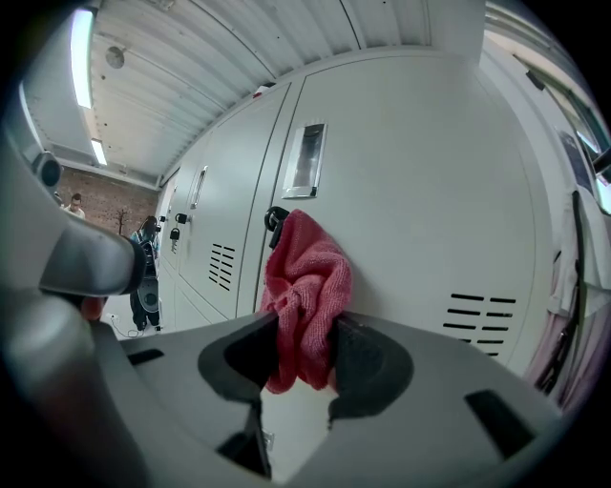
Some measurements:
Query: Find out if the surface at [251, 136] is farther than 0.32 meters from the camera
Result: no
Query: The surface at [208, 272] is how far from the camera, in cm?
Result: 21.3 centimeters
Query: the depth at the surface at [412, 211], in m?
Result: 0.093 meters
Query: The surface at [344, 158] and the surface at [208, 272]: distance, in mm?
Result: 254 millimeters
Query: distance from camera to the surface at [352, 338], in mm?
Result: 66 millimeters
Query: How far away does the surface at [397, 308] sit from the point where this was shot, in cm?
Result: 9.0 centimeters
